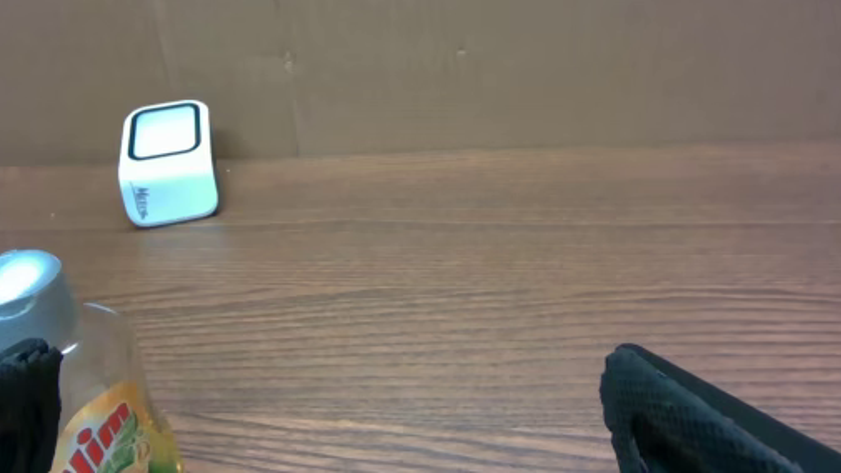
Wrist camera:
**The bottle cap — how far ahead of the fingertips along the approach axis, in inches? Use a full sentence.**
Along the gripper's pointing direction, the bottle cap lies ahead of the fingertips by 2.9 inches.

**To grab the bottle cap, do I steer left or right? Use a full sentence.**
In the photo, the bottle cap is found to the left of the gripper.

